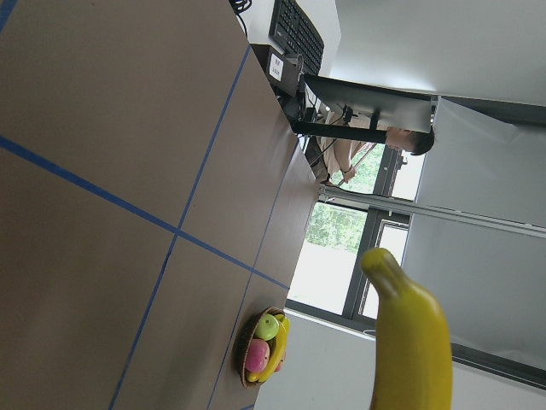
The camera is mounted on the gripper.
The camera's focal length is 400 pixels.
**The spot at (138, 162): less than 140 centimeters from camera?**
yes

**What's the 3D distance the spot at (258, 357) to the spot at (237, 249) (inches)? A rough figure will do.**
Best guess: 13 inches.

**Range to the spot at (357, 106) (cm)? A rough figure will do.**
It's roughly 115 centimeters from the lens.

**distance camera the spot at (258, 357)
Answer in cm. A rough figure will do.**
Roughly 105 centimeters.

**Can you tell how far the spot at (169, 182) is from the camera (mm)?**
I'd estimate 646 millimeters.

